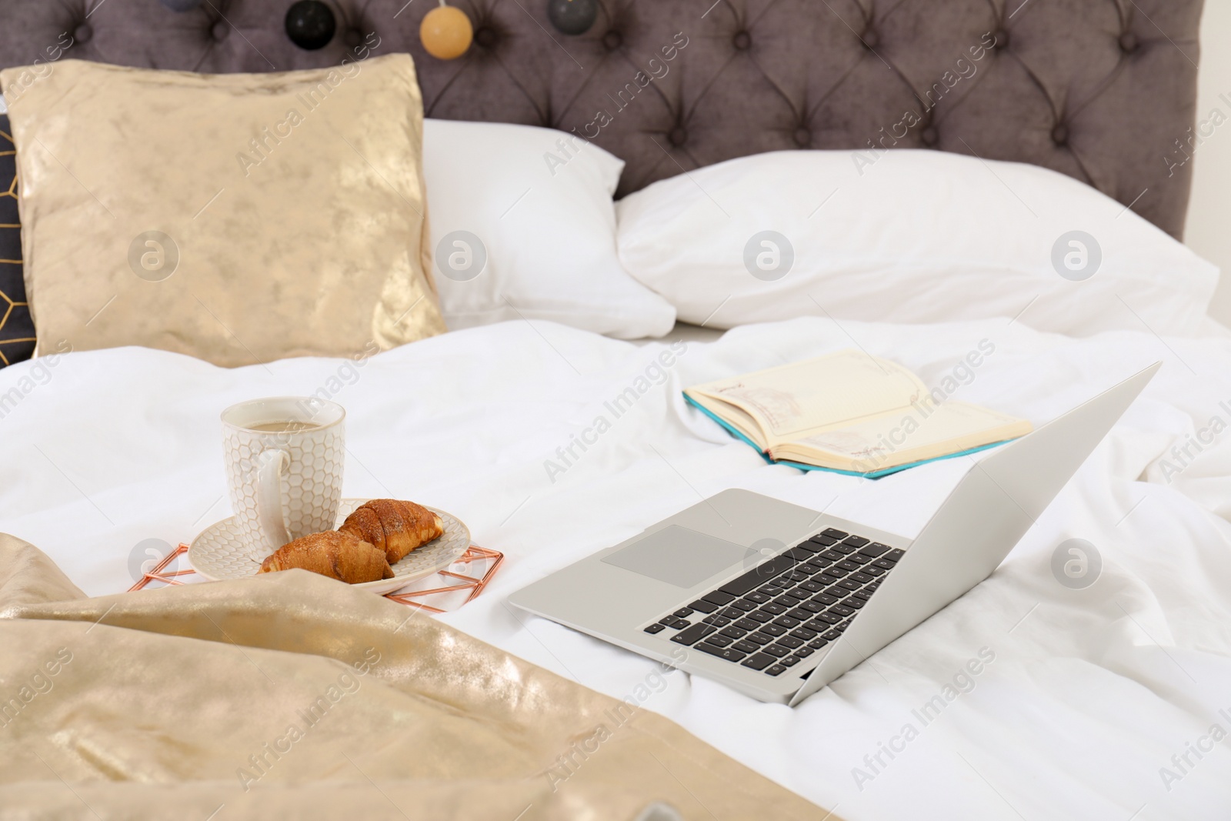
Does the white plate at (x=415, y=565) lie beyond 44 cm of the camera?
yes

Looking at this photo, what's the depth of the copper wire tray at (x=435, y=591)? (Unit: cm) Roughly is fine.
about 85 cm

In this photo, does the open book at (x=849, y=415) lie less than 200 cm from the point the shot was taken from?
yes

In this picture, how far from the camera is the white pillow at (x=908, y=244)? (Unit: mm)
about 1492 mm

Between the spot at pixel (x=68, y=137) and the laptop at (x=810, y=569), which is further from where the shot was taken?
the spot at pixel (x=68, y=137)

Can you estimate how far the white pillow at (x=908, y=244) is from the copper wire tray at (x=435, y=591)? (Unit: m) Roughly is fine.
about 0.83 m

